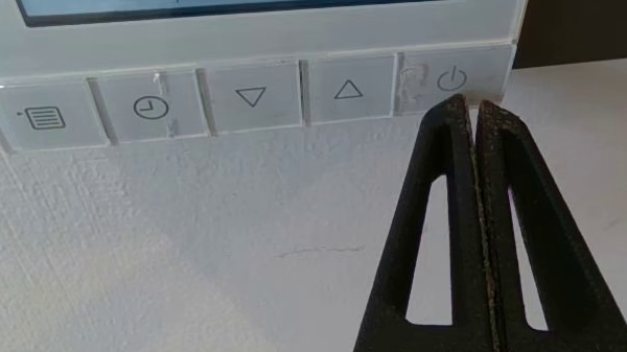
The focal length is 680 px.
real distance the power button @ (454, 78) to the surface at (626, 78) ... 6.0 cm
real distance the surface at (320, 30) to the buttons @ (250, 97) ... 1.7 cm
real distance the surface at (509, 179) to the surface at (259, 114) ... 4.4 cm
